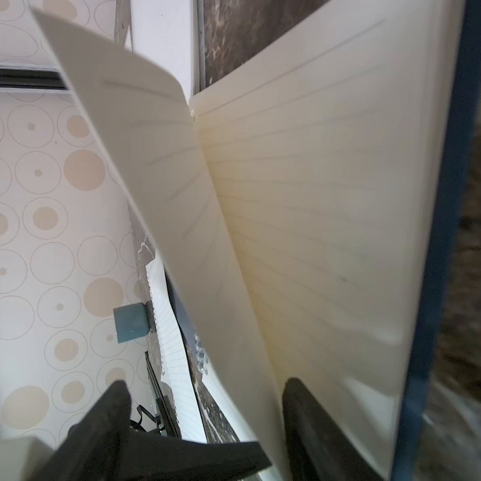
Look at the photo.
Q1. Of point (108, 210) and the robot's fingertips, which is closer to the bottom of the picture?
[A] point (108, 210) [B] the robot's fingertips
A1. B

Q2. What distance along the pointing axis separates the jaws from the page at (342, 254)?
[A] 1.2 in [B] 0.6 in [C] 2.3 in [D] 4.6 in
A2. B

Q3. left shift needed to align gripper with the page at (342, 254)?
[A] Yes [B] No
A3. B

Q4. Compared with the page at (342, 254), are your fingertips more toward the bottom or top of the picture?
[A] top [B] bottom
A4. B

